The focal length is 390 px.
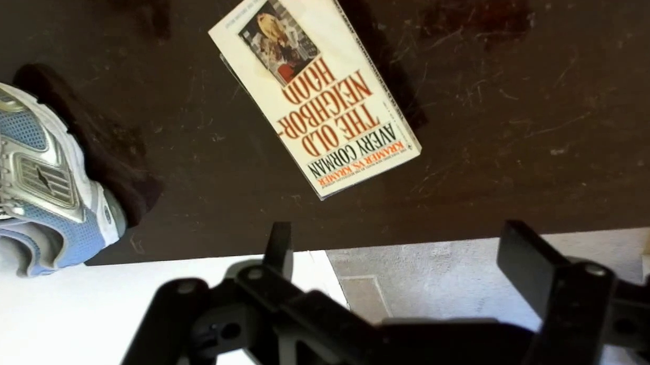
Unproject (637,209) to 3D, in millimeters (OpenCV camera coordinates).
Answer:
(276, 24, 341)

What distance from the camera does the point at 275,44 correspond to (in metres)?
0.32

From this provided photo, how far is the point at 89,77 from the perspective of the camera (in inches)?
18.51

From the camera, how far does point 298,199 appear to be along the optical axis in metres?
0.46

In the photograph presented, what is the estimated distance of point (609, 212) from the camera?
0.35m

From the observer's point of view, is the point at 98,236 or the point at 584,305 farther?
the point at 98,236

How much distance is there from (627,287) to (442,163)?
0.880ft

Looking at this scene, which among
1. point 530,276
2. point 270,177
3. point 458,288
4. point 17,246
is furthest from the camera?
point 458,288

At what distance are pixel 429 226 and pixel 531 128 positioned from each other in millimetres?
143

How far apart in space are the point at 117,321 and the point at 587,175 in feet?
2.66

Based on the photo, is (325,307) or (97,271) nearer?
(325,307)

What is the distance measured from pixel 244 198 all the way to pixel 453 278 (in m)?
1.32

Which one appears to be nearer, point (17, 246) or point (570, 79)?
point (570, 79)

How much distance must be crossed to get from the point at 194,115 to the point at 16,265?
44.4 centimetres

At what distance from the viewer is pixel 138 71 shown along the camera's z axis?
0.44 m

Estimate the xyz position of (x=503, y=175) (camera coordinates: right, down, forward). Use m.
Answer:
(0.168, -0.006, 0.364)

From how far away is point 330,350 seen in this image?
80mm

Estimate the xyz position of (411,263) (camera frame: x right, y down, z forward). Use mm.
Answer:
(360, 336, 1600)

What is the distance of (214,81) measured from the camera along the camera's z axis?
413 millimetres

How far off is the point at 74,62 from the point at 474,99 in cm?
45.5

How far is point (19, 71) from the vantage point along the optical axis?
0.51 m

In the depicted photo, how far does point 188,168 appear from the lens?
0.49 meters

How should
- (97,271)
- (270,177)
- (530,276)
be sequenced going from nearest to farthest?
(530,276), (270,177), (97,271)
